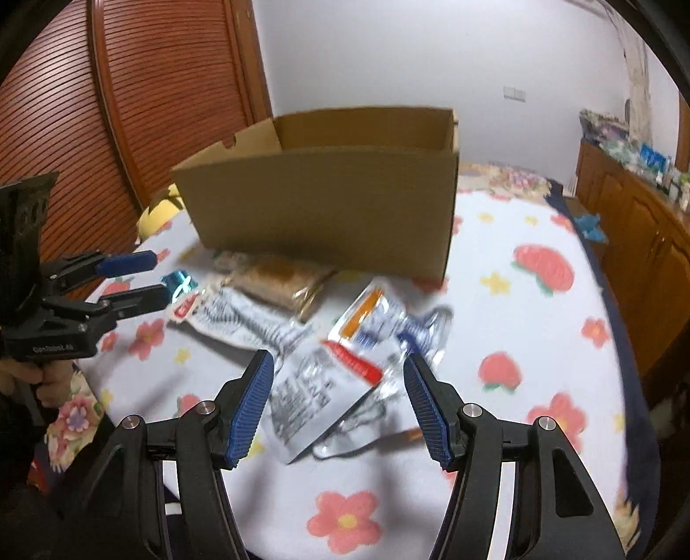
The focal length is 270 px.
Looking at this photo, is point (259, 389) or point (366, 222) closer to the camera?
point (259, 389)

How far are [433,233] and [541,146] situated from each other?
6.916 feet

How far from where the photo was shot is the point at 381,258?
0.233 meters

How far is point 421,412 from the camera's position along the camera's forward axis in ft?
0.293

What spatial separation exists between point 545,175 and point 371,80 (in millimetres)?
1514

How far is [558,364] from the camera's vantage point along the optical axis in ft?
0.510

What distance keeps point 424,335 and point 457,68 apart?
2005 millimetres

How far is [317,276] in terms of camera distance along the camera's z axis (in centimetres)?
23.2

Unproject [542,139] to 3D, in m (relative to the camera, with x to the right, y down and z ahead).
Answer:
(1.469, -1.049, 1.390)

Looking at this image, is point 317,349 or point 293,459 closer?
point 293,459

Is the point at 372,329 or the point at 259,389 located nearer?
the point at 259,389

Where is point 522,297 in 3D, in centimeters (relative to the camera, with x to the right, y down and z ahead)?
(16.3, 1.6, 20.9)

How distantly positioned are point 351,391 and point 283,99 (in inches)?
93.52

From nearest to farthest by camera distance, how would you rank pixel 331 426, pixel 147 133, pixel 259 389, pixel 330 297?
1. pixel 259 389
2. pixel 331 426
3. pixel 330 297
4. pixel 147 133

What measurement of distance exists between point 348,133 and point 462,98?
5.636ft

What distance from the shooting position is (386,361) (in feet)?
0.530

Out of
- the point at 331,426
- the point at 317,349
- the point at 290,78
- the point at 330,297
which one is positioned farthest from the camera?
the point at 290,78

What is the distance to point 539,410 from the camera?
0.445ft

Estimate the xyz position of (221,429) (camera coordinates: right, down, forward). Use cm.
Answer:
(-3.7, 4.5, 6.5)

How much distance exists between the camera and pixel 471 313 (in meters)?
0.207

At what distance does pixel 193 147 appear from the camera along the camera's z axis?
0.869 metres

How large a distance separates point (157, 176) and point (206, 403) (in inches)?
40.01

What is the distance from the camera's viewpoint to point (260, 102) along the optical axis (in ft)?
5.702
